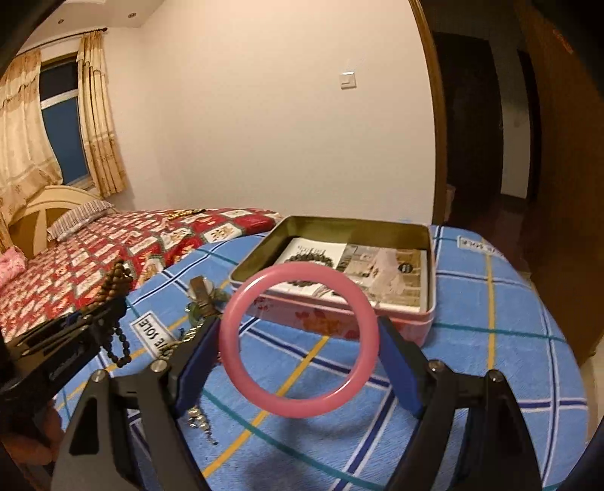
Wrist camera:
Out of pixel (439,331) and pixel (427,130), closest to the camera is pixel (439,331).
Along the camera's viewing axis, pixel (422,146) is 37 inches out.
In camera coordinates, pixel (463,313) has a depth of 7 inches.
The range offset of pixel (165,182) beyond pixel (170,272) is 64 inches.
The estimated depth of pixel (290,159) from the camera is 52 inches.
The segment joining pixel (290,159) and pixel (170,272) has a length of 47 inches.
